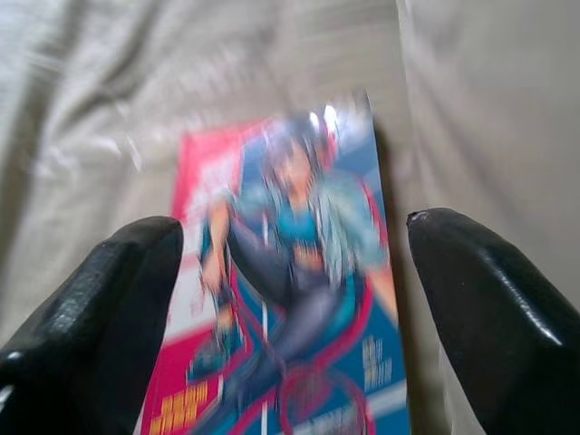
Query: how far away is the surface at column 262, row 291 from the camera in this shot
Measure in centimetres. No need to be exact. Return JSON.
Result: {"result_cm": 20}
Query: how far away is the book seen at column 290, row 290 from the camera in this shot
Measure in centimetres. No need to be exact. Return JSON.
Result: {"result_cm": 20}
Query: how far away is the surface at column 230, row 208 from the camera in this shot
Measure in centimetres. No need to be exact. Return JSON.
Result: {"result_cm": 23}
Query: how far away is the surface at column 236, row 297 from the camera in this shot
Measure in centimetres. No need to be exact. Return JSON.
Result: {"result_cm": 21}
